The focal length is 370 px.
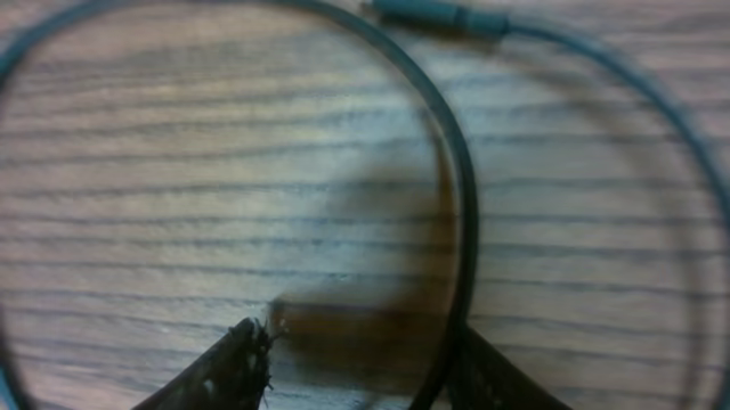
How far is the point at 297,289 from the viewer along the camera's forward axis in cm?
10.7

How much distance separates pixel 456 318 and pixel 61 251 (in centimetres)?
12.3

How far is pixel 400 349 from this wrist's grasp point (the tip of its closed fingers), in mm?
15

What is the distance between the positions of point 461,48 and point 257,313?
0.096 meters

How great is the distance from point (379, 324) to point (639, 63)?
0.330 ft

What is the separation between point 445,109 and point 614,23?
0.051 m

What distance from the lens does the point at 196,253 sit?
11.0cm

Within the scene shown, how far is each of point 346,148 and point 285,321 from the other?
5.3cm

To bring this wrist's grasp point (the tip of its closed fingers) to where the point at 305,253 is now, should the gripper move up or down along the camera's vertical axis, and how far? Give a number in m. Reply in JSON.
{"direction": "up", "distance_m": 0.020}

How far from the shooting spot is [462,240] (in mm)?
103

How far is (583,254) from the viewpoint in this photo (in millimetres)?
99

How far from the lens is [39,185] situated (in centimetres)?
11.7

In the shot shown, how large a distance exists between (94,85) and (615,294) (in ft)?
0.542

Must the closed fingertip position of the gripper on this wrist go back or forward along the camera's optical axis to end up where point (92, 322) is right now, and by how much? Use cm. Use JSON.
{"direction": "forward", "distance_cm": 1.9}

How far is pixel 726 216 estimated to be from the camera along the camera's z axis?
9.6 centimetres

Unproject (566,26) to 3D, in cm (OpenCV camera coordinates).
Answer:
(5.7, -4.9, 10.1)

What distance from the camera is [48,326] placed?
0.377ft

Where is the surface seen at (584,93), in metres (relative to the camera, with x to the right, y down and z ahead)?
(0.061, -0.030, 0.100)

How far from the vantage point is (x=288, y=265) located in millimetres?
107

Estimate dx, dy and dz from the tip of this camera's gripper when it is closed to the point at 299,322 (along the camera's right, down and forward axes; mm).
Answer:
(-18, 0, 12)

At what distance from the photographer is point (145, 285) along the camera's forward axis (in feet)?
0.367

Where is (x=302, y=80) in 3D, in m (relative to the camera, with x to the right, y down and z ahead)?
(-0.017, -0.036, 0.109)
